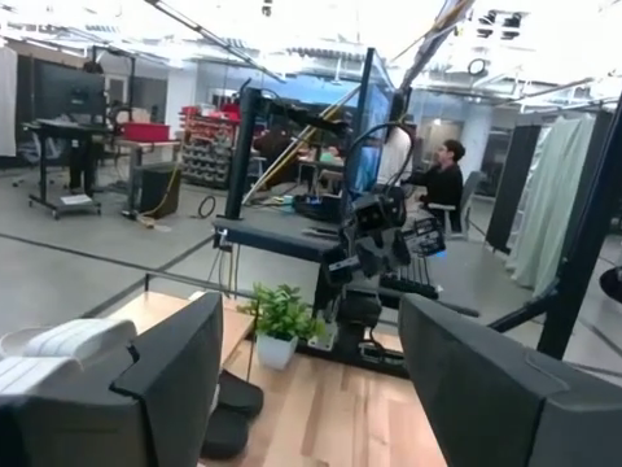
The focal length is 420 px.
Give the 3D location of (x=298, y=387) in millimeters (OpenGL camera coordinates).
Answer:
(-25, -289, -786)

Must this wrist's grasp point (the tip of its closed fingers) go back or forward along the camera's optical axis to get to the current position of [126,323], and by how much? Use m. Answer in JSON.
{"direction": "forward", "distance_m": 0.377}

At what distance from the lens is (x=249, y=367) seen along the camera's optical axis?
2.639ft

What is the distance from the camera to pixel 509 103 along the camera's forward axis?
490.7 cm

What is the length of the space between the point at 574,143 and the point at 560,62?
137.6 cm

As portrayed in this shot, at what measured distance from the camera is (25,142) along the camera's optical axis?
13.993ft

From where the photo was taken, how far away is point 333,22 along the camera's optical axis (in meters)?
4.89

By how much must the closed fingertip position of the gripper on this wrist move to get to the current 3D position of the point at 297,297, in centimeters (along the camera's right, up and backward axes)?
(-2.9, -10.6, -71.5)

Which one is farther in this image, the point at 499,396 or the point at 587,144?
the point at 587,144

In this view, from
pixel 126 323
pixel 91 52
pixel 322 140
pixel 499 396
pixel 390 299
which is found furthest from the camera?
pixel 91 52

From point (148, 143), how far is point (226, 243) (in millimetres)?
3970

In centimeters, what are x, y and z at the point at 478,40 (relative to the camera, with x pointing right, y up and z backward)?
(184.3, 213.1, -481.7)

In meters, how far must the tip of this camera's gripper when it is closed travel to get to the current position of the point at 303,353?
0.83

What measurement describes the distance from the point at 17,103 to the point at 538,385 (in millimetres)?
5284

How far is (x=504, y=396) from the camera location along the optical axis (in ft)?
0.22

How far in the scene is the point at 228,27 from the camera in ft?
16.30

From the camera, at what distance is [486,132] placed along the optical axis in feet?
16.50

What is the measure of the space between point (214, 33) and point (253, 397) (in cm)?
516.7

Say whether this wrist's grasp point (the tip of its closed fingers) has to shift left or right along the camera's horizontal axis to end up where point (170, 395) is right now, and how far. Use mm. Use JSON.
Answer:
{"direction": "left", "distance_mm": 23}

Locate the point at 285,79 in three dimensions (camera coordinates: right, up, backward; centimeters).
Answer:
(-32.2, 187.5, -513.2)

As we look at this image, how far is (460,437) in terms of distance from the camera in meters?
0.08

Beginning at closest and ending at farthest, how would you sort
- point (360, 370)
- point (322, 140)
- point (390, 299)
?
point (360, 370), point (390, 299), point (322, 140)

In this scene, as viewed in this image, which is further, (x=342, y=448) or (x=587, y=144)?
(x=587, y=144)

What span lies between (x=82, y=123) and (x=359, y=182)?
4217 millimetres

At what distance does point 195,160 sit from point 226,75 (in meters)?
1.10

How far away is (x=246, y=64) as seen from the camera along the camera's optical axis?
16.560 feet

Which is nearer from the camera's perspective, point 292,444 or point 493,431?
point 493,431
